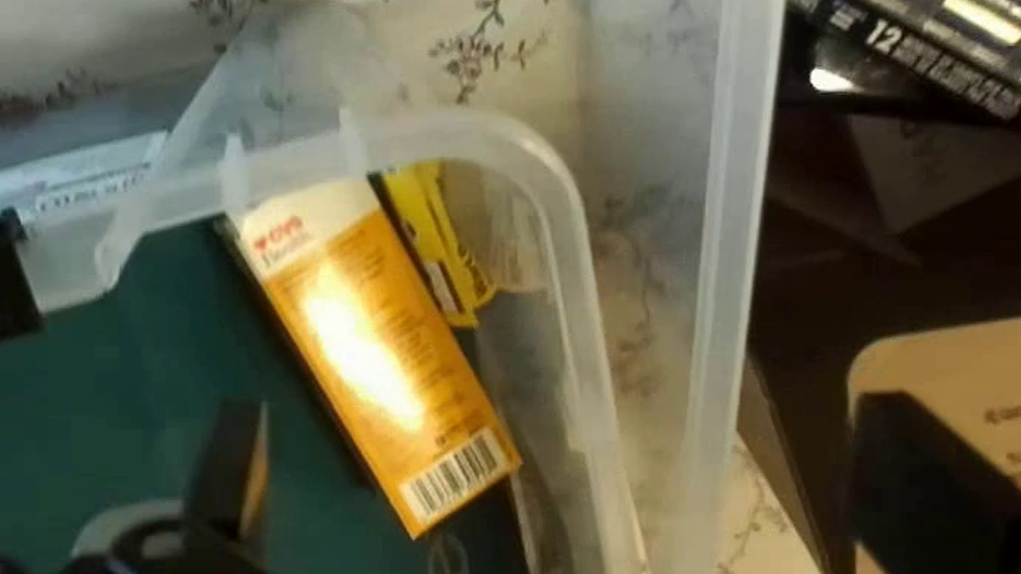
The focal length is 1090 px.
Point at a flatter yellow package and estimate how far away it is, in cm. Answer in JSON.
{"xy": [332, 267], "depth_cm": 36.1}
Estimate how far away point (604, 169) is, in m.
0.532
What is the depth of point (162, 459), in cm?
36.1
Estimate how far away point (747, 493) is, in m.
0.614
